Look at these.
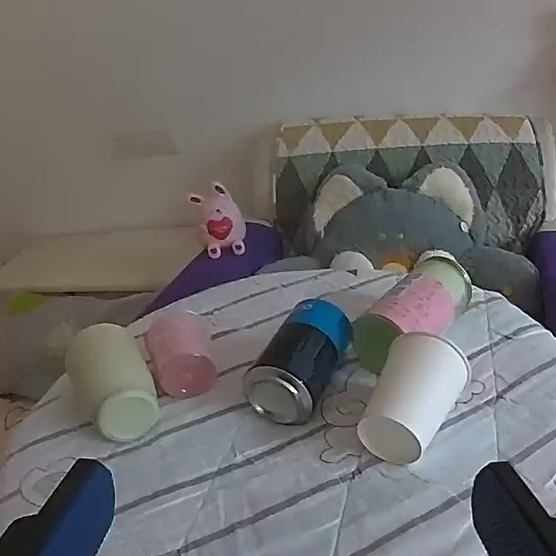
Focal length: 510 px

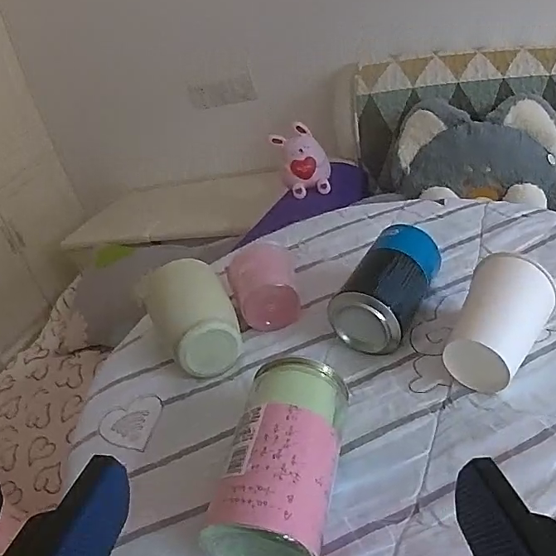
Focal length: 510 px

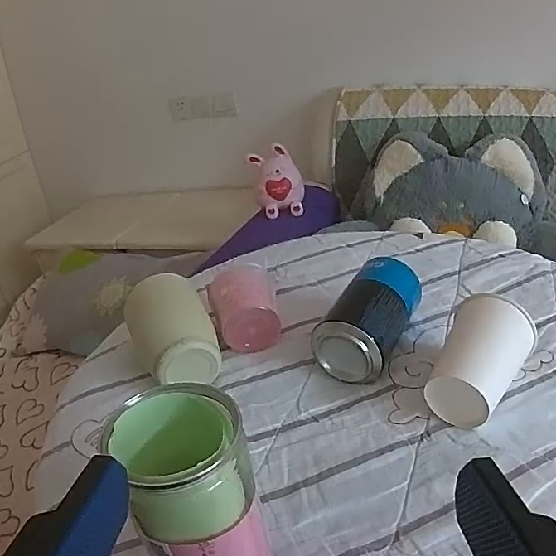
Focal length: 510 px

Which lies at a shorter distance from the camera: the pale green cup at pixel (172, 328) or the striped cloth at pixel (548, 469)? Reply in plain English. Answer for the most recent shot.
The closer one is the striped cloth.
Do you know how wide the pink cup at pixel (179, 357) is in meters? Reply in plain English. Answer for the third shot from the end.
Maybe 0.060 m.
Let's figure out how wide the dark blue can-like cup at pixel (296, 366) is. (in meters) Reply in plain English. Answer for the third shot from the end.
0.062 m wide.
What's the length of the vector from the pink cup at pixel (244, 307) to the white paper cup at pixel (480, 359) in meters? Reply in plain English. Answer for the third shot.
It's about 0.215 m.
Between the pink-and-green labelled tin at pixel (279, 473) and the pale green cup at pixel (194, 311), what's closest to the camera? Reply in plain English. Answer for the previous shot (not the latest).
It looks like the pink-and-green labelled tin is nearer.
